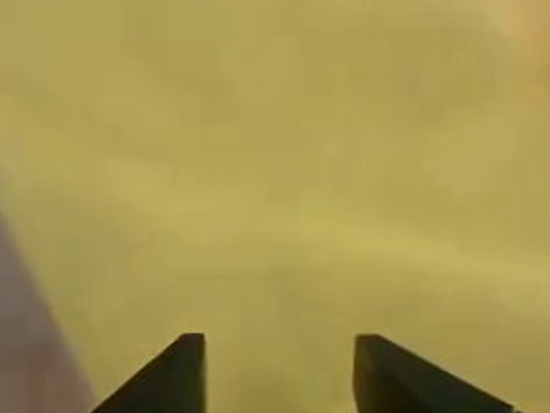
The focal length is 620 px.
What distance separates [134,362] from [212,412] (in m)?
0.024

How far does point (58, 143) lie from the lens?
0.596 feet

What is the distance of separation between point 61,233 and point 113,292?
0.024 meters

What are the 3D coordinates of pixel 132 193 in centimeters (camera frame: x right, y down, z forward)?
(-4.0, -0.4, 17.3)

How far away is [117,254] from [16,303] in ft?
0.105

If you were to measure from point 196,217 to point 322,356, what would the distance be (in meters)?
0.050

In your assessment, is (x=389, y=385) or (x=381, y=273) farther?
(x=381, y=273)

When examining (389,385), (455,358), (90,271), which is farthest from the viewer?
(90,271)

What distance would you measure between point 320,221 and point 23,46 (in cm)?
11.0

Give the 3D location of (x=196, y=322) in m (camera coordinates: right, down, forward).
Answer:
(-0.020, 0.030, 0.158)

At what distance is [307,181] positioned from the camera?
6.54 inches

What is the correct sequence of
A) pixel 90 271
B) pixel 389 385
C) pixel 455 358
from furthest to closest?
pixel 90 271 → pixel 455 358 → pixel 389 385

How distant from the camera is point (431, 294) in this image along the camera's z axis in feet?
0.500

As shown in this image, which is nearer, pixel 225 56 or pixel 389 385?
pixel 389 385

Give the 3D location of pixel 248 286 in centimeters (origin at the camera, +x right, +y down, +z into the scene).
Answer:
(-0.7, 2.1, 15.9)

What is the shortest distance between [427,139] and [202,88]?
64 mm

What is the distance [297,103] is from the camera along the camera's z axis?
174 mm

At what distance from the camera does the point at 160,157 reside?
0.175 meters

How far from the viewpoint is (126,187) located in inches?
6.83

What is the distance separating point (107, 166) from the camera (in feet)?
0.579

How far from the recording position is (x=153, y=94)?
0.182m

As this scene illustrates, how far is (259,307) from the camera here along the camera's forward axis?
15.7 cm
